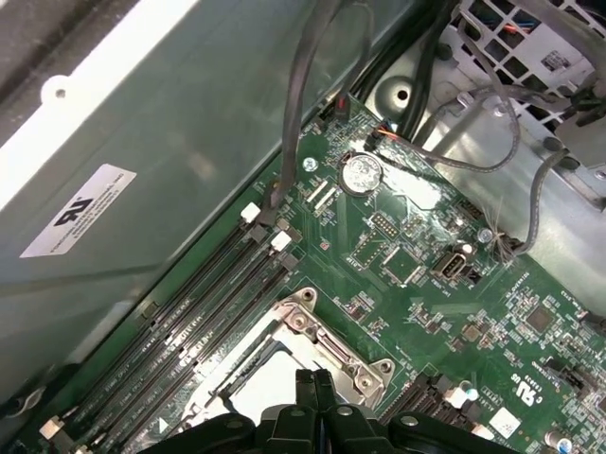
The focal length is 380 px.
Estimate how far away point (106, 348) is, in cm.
19.7
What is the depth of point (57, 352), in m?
0.168
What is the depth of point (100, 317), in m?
0.176
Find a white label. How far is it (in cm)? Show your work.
Position in the image: (110, 180)
Edges: (41, 255), (120, 169)
Apparent size = √((120 − 41)² + (255 − 169)²) = 117 px
Physical size ≈ 3.0 cm
Depth = focal length × physical size ÷ apparent size = 380 × 3.0 ÷ 117 = 9.7 cm
